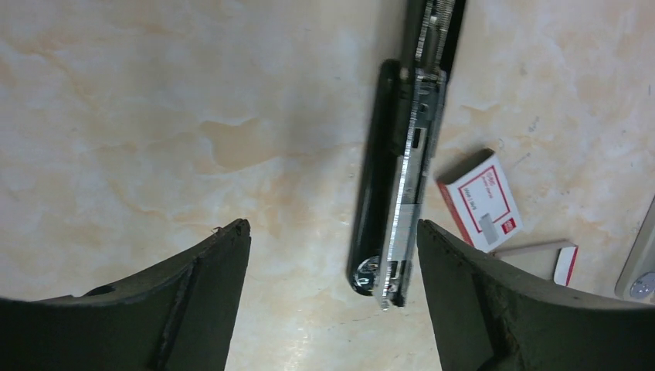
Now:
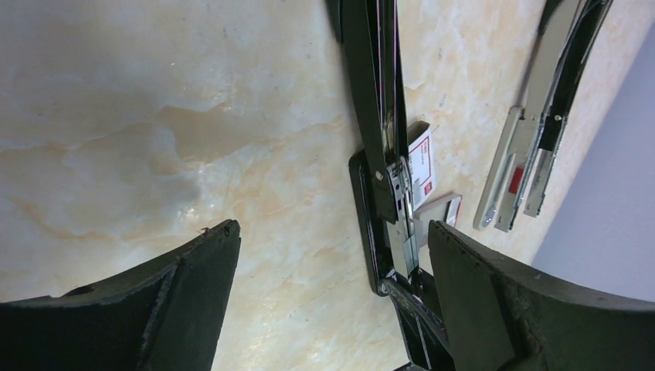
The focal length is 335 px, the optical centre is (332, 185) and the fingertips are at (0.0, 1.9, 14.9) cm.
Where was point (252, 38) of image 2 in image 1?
[278, 64]
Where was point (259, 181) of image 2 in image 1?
[290, 190]
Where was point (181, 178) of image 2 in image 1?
[218, 178]
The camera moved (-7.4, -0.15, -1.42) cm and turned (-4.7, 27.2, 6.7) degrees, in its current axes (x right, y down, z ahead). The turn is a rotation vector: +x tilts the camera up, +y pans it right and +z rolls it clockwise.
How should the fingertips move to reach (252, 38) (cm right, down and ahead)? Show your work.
Match in image 1: (278, 64)
Lens distortion: small
Corrected for the turn = (278, 64) rotated by (4.7, -27.2, -6.7) degrees = (57, 17)
Shift in x = 57 − 252 = -195 px
Pixels from centre = 57 − 332 = -275 px
Depth = (focal length × move right − pixels from centre × move ahead) / shift = (335 × (-7.4) − (-275) × (-1.42)) / (-195) = (-2479 − 390.5) / (-195) = -2869.5 / (-195) = 14.7 cm
Right of the camera = (x − centre x) × depth / focal length = (252 − 332) × 14.7 / 335 = -3.5 cm
Down from the camera = (y − centre y) × depth / focal length = (38 − 185) × 14.7 / 335 = -6.5 cm
From the fingertips = (right, down, depth) − fingertips = (-3.5, -6.5, 14.7) − (0.0, 1.9, 14.9) = (-3.5, -8.4, -0.2) cm
Would closing now pinch that exact spot? no
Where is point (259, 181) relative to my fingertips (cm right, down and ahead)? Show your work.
Match in image 1: (290, 190)
Lens distortion: small
Corrected for the turn = (290, 190) rotated by (4.7, -27.2, -6.7) degrees = (103, 177)
Shift in x = 103 − 259 = -156 px
Pixels from centre = 103 − 332 = -229 px
Depth = (focal length × move right − pixels from centre × move ahead) / shift = (335 × (-7.4) − (-229) × (-1.42)) / (-156) = (-2479 − 325.18) / (-156) = -2804.18 / (-156) = 18.0 cm
Right of the camera = (x − centre x) × depth / focal length = (259 − 332) × 18.0 / 335 = -3.9 cm
Down from the camera = (y − centre y) × depth / focal length = (181 − 185) × 18.0 / 335 = -0.2 cm
From the fingertips = (right, down, depth) − fingertips = (-3.9, -0.2, 18.0) − (0.0, 1.9, 14.9) = (-3.9, -2.1, 3.1) cm
Would closing now pinch that exact spot? no
